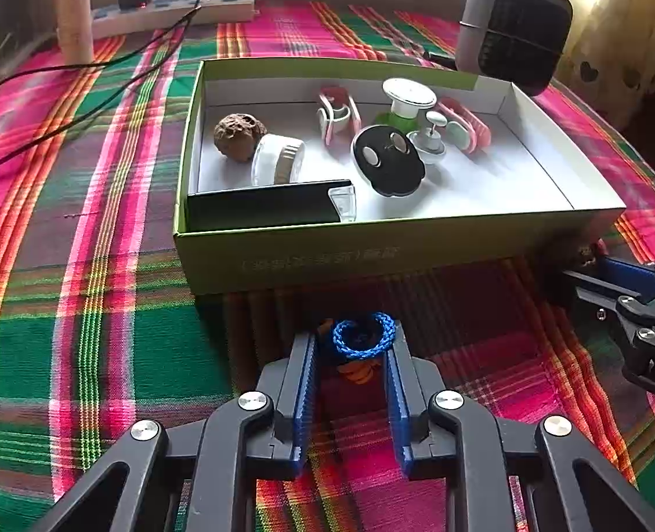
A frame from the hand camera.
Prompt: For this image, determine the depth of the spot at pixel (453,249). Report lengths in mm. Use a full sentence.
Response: Along the camera's viewing axis, the spot at pixel (453,249) is 146 mm out.

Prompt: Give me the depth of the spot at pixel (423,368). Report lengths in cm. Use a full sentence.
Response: The spot at pixel (423,368) lies at roughly 9.2 cm from the camera.

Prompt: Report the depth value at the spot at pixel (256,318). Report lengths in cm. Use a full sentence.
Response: The spot at pixel (256,318) appears at a camera distance of 13.5 cm.

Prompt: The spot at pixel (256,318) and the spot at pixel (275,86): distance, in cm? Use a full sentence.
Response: As the crow flies, the spot at pixel (256,318) to the spot at pixel (275,86) is 15.7 cm.

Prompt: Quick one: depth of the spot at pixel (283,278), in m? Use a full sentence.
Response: The camera is separated from the spot at pixel (283,278) by 0.136 m.

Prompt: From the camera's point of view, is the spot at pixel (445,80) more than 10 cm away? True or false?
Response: True

